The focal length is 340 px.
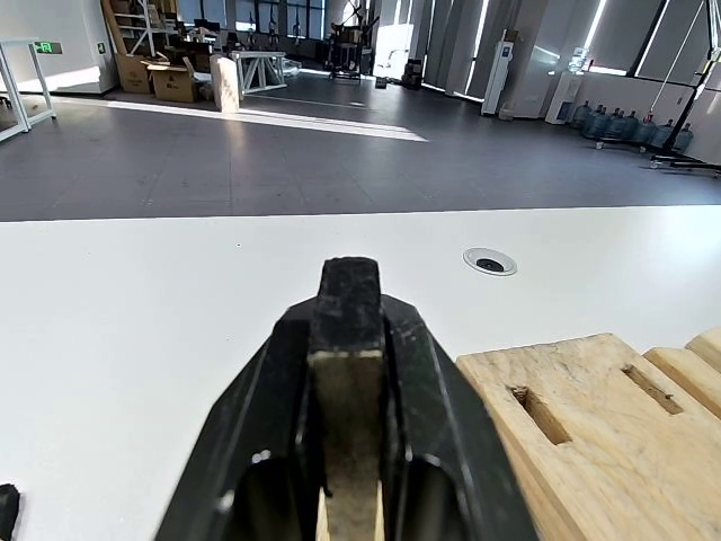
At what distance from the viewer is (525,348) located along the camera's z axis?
235 mm

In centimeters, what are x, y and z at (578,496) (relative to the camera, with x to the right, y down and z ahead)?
(10.0, 9.5, 15.6)

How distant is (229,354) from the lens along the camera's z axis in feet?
0.776

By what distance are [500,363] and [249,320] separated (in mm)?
184

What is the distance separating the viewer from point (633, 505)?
15.6cm

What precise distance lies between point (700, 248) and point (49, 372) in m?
0.733

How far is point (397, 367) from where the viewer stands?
0.064 metres

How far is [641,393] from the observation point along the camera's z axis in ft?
0.698

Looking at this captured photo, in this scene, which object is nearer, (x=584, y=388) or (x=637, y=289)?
(x=584, y=388)

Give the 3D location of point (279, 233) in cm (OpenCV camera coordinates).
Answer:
(-9.1, -6.1, 38.1)

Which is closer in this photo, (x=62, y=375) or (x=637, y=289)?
(x=62, y=375)

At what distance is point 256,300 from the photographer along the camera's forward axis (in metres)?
0.287

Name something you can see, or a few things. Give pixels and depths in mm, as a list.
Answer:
- thin wooden crossbar [347, 433]: 67 mm

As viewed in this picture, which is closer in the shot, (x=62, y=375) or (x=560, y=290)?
(x=62, y=375)

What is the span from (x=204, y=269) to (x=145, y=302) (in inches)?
2.28

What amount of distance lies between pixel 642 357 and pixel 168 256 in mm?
397

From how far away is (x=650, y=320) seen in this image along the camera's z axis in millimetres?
325

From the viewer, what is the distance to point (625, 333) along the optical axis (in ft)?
1.004
